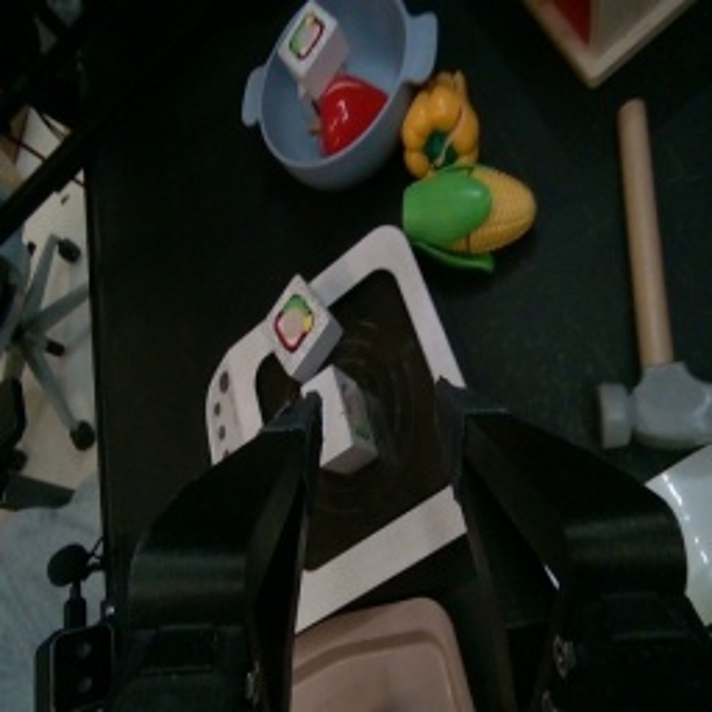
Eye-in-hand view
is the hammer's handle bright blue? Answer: no, it's a light wood colour
Looking at this photo, what's the depth of the corn cob at (463,209), in centimeters? Answer: ~25.4 centimeters
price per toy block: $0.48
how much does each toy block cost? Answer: $0.48 each
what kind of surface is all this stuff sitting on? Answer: it's all on a dark, black tabletop.
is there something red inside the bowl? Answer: yes, there is
